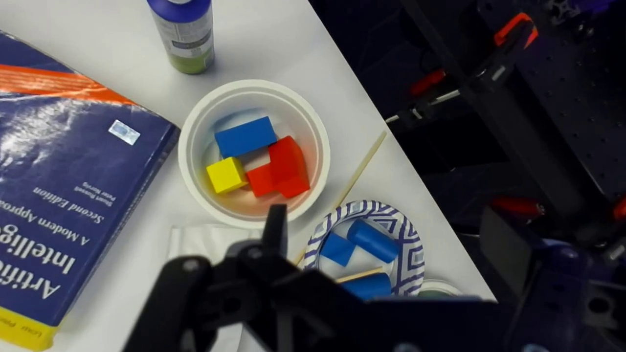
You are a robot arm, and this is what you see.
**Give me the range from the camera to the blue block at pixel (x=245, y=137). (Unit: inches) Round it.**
roughly 15 inches

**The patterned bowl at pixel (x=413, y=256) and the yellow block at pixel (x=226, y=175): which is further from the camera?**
the patterned bowl

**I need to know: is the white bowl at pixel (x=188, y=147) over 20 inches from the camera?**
no

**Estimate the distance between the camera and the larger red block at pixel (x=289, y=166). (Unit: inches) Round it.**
roughly 15 inches

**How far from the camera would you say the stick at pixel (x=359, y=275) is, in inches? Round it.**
roughly 17 inches

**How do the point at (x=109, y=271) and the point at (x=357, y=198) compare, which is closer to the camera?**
the point at (x=109, y=271)

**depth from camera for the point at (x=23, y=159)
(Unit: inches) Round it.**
roughly 13 inches

